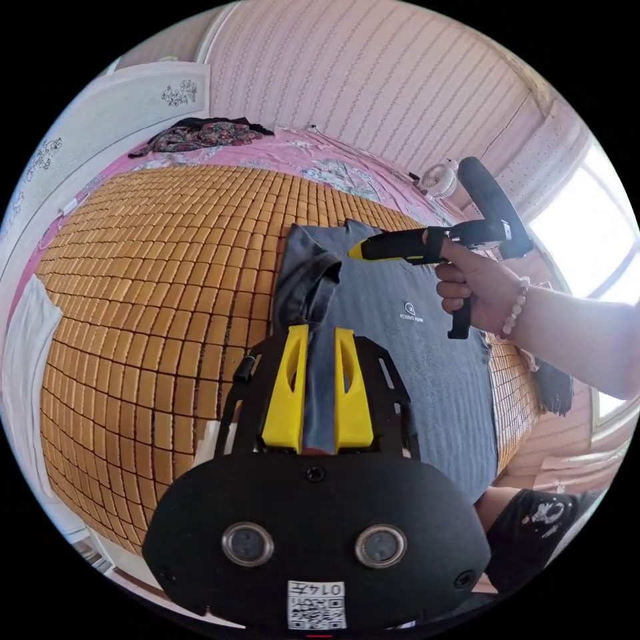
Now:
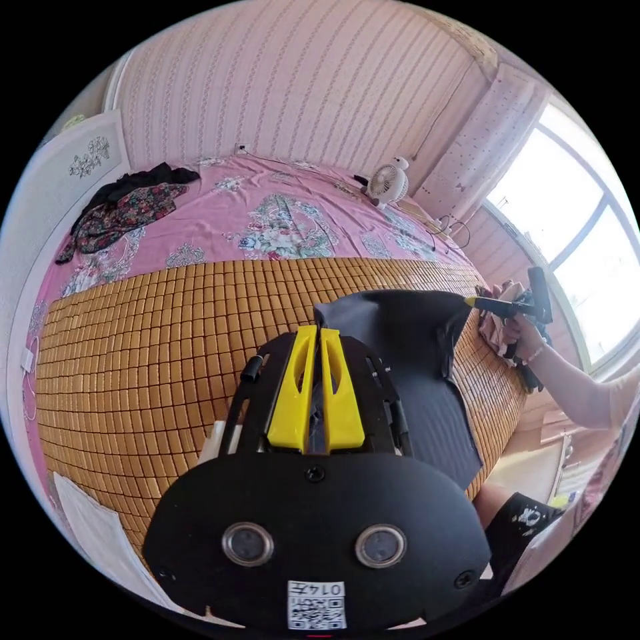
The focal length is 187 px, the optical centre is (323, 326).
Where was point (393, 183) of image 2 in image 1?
[442, 179]
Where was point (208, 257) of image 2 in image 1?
[273, 169]
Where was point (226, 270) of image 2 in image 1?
[285, 178]
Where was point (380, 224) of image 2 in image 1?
[424, 206]
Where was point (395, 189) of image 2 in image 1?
[443, 183]
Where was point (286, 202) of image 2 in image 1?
[345, 165]
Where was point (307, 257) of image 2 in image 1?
[355, 195]
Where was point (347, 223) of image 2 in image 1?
[395, 193]
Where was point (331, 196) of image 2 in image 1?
[385, 176]
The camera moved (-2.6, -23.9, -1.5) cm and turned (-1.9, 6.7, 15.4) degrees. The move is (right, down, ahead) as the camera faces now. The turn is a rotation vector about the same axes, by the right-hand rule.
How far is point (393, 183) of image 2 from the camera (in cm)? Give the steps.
Match in image 1: (442, 179)
Lens distortion: too large to triangulate
Estimated depth ~ 76.7 cm
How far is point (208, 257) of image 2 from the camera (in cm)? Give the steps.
Match in image 1: (273, 169)
Lens distortion: too large to triangulate
Estimated depth ~ 40.1 cm
